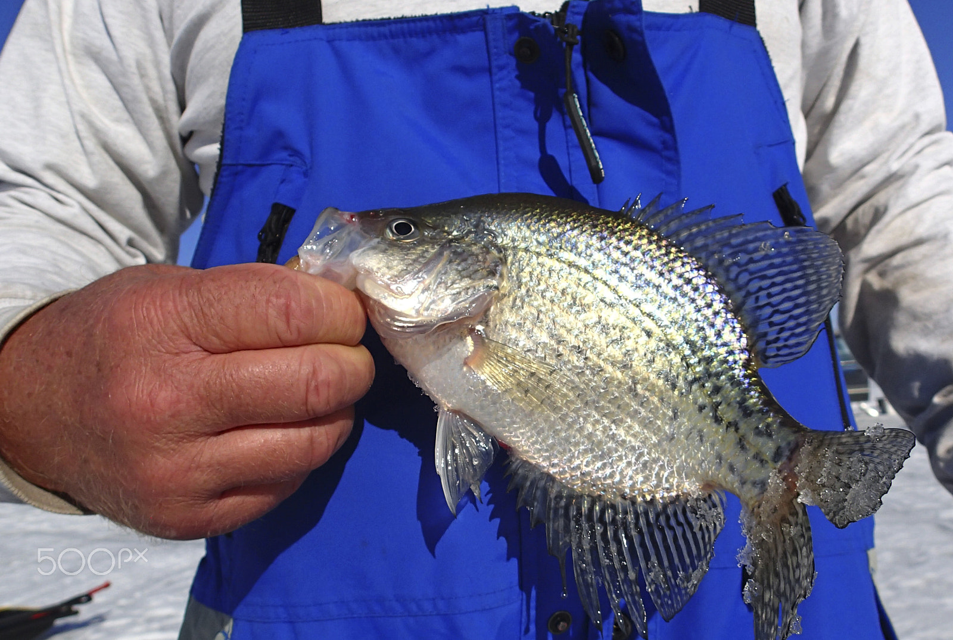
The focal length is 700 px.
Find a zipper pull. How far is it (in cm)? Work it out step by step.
Position in the image: (573, 99)
Opposite edges: (560, 11), (595, 183)
Size in the image = √((595 − 560)² + (183 − 11)²) = 176 px
Real size ≈ 6.8 cm
Depth = focal length × real size / size in the image = 700 × 6.8 / 176 = 27.0 cm
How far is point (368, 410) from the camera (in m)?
0.266
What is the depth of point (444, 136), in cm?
28.7
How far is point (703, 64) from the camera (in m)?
0.306
